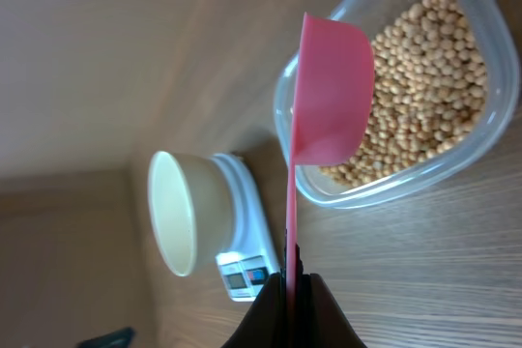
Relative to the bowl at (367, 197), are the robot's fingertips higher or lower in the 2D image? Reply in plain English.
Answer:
The robot's fingertips are lower in the 2D image.
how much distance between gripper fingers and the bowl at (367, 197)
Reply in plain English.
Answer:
Measured at the fingertips, my distance to the bowl at (367, 197) is 11 cm.
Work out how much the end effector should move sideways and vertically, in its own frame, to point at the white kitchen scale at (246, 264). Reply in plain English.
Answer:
The in-plane displacement from the gripper axis to the white kitchen scale at (246, 264) amounts to 7 cm left and 23 cm down.
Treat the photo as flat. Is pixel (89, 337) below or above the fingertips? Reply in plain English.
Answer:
Pixel (89, 337) appears below the fingertips in the photo.
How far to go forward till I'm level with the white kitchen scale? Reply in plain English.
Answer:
The forward offset of the white kitchen scale from the gripper's fingertips along the tool axis is 27 cm.
